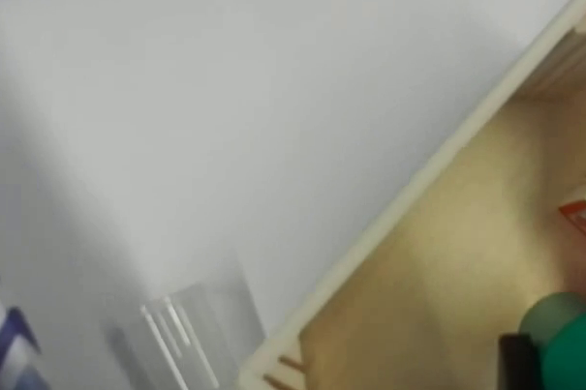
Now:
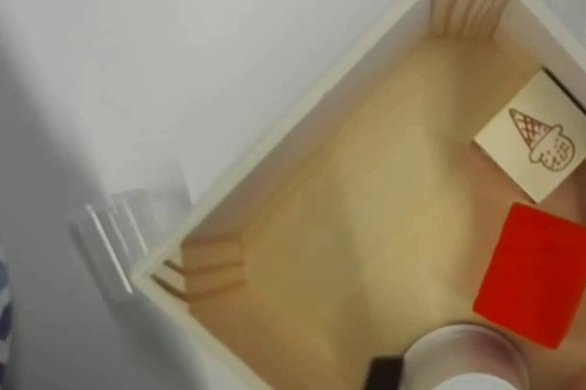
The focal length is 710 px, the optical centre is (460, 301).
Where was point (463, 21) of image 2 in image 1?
[560, 77]
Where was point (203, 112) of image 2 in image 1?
[262, 193]
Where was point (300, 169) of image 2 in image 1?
[376, 249]
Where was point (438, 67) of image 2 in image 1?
[517, 131]
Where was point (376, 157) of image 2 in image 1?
[457, 230]
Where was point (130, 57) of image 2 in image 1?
[175, 137]
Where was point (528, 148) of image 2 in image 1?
out of view
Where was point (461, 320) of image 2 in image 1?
out of view
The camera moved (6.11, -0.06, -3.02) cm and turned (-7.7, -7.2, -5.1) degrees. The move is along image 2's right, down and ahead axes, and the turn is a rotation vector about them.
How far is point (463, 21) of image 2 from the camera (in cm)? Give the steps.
In image 1: (560, 77)
Lens distortion: small
Corrected for the turn = (560, 77) rotated by (7.7, 7.2, 5.1) degrees = (687, -27)
Disparity in x = 687 − 463 = 224 px
Pixels from centre = 687 − 460 = 227 px
Depth = (focal length × move right − pixels from centre × move ahead) ÷ disparity = (710 × 6.11 − 227 × (-3.02)) ÷ 224 = (4338.1 − (-685.54)) ÷ 224 = 5023.64 ÷ 224 = 22.4 cm
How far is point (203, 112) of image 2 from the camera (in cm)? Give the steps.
In image 1: (262, 193)
Lens distortion: small
Corrected for the turn = (262, 193) rotated by (7.7, 7.2, 5.1) degrees = (365, 83)
Disparity in x = 365 − 203 = 162 px
Pixels from centre = 365 − 460 = -95 px
Depth = (focal length × move right − pixels from centre × move ahead) ÷ disparity = (710 × 6.11 − (-95) × (-3.02)) ÷ 162 = (4338.1 − 286.9) ÷ 162 = 4051.2 ÷ 162 = 25.0 cm
